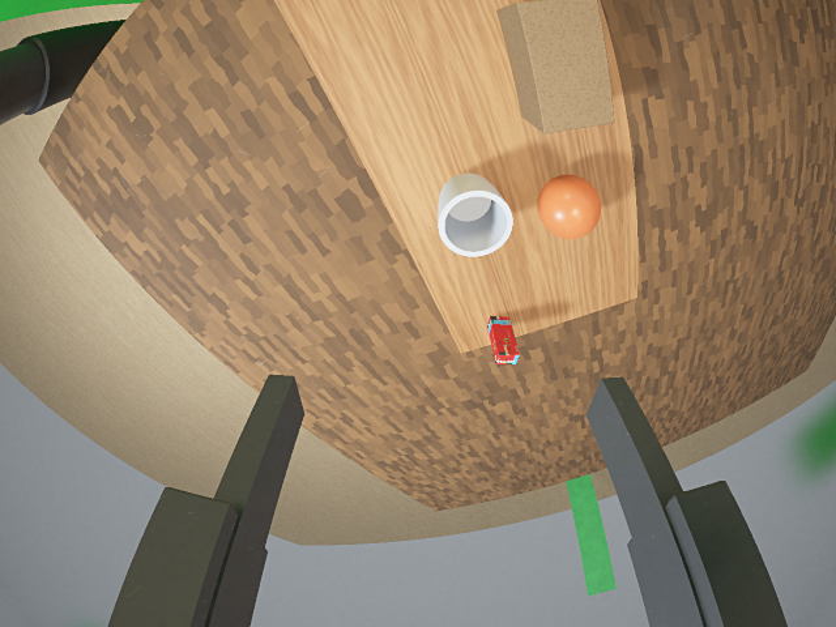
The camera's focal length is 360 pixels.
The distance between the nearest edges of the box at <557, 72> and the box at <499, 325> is 22.1 cm.
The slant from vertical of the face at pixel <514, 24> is 0 degrees.
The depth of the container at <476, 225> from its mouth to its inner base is 4.7 cm.
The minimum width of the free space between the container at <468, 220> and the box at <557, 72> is 5.9 cm.
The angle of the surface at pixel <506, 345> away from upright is 0 degrees.
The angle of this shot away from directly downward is 42 degrees.
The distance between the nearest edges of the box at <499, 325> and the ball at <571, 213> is 12.7 cm.
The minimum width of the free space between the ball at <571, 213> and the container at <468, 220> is 2.9 cm.
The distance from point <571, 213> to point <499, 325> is 16.6 cm.
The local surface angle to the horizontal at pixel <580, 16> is 0 degrees.
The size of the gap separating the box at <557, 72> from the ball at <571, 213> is 5.0 cm.
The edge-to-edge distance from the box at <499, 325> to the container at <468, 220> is 11.7 cm.
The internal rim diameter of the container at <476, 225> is 5.0 cm.
